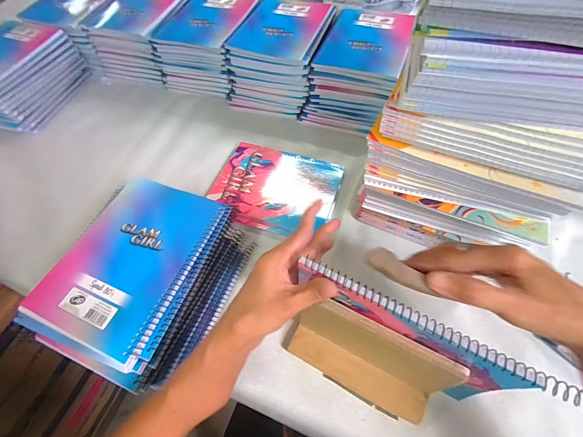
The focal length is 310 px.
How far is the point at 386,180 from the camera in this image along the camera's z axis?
38.4cm

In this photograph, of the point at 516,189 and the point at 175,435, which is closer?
the point at 175,435

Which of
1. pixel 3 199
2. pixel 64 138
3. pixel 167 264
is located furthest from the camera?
pixel 64 138

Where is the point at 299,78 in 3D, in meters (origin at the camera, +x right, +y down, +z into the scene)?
(0.012, -0.253, 0.557)

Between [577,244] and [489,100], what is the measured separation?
36.5 centimetres

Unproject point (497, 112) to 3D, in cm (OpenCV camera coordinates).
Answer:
(17.3, -9.0, 27.1)

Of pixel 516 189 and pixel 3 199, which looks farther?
pixel 3 199

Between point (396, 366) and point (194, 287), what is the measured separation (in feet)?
0.833

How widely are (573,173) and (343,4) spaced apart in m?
0.733

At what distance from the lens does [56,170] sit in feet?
1.816

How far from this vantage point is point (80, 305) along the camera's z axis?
1.061 feet

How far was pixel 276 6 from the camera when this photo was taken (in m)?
0.634

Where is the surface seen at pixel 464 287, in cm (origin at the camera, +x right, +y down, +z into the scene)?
(12.6, 5.0, 23.8)

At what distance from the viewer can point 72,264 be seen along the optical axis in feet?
1.134

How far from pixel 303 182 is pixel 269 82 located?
0.715 feet

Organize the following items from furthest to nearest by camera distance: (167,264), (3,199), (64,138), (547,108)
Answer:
(64,138) → (3,199) → (167,264) → (547,108)

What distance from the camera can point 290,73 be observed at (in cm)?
55.7

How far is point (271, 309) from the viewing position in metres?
0.276

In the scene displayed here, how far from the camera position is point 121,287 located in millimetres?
330

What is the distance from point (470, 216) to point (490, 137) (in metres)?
0.103

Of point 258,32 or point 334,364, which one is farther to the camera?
point 258,32

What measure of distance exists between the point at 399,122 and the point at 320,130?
11.85 inches

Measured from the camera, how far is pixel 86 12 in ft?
2.045
